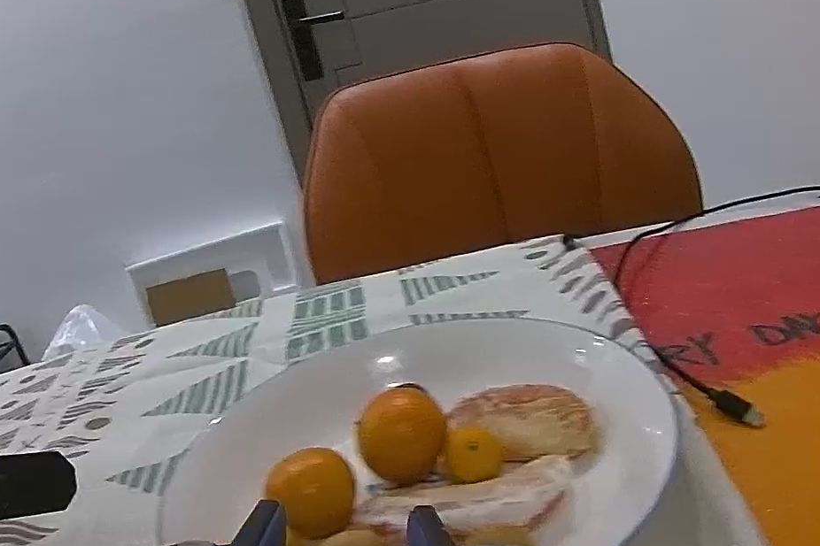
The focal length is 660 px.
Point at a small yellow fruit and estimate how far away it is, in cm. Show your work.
Position in the image: (474, 456)
Edge pixels: (443, 454), (504, 454)
Apparent size = 504 − 443 = 61 px
Real size ≈ 2.5 cm
Depth = focal length × real size / apparent size = 660 × 2.5 / 61 = 27.0 cm
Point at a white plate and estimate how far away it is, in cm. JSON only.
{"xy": [312, 403], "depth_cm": 33.1}
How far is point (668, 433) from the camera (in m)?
0.212
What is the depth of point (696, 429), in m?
0.241
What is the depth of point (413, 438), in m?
0.267
